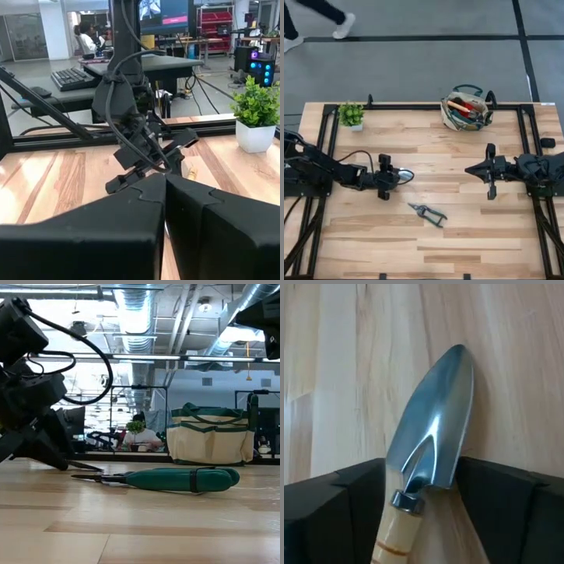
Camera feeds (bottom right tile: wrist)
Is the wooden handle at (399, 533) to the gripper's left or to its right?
left

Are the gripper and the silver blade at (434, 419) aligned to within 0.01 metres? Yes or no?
No

